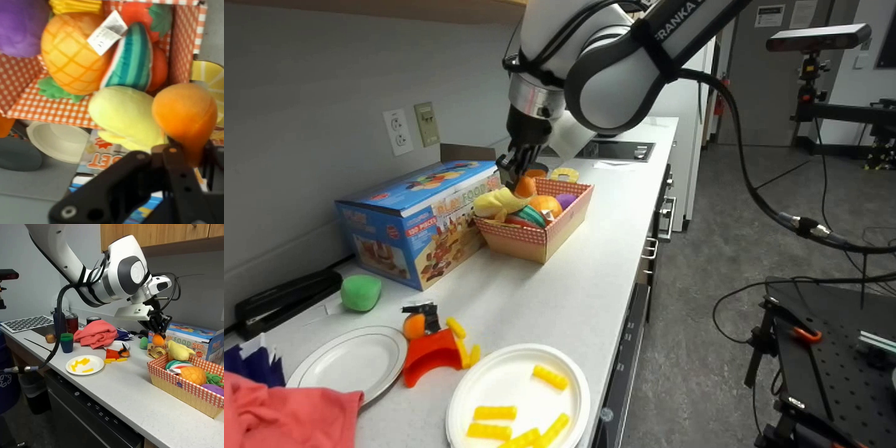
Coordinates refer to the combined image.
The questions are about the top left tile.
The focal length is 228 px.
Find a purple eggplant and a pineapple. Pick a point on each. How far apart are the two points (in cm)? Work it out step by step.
Purple eggplant: pixel (17, 26), depth ≈ 24.0 cm
Pineapple: pixel (76, 52), depth ≈ 23.0 cm
Offset across the image ≈ 7.1 cm
Depth offset = 24.0 − 23.0 = 1.0 cm
Total distance = √(offset across the image² + depth offset²) = √(7.1² + 1.0²) = 7.2 cm
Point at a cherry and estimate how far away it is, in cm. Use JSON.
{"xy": [137, 14], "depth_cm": 23.0}
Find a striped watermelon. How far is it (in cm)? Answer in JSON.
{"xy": [132, 59], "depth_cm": 22.5}
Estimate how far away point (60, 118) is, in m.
0.32
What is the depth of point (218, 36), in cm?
29.4
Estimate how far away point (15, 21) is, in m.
0.24
